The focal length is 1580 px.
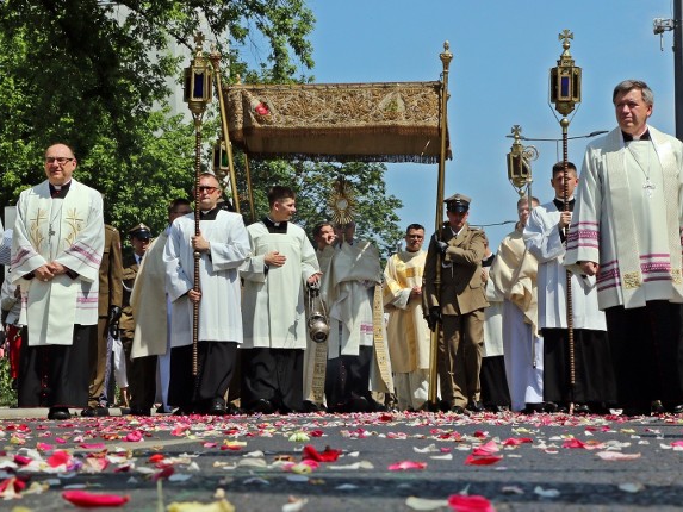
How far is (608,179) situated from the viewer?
11315 millimetres

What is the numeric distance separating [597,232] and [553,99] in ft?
14.8

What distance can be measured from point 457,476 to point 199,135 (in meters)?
11.0

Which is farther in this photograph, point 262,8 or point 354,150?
point 262,8

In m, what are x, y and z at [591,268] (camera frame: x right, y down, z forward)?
(1.75, 0.09, 11.03)

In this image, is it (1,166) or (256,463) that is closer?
(256,463)

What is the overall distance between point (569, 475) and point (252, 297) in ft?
35.9

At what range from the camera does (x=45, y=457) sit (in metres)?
6.57

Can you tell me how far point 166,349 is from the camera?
15.8 m

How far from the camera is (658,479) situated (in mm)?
5212

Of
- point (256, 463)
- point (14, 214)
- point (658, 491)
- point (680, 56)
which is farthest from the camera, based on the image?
point (680, 56)

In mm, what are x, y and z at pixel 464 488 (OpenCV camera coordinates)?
(373, 708, 4788)

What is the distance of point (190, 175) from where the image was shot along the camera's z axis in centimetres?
5186

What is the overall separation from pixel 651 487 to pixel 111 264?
1165 centimetres

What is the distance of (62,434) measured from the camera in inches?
379

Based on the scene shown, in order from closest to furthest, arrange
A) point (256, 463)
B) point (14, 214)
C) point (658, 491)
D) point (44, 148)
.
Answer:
point (658, 491) → point (256, 463) → point (14, 214) → point (44, 148)

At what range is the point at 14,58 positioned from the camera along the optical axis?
1682 inches

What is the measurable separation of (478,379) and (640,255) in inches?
197

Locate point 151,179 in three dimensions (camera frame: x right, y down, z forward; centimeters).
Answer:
(-562, -228, 4680)

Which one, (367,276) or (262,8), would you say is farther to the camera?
(262,8)

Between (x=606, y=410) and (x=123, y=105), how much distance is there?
10954 millimetres

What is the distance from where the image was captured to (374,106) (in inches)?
666

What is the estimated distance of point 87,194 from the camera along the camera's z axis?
1373 cm
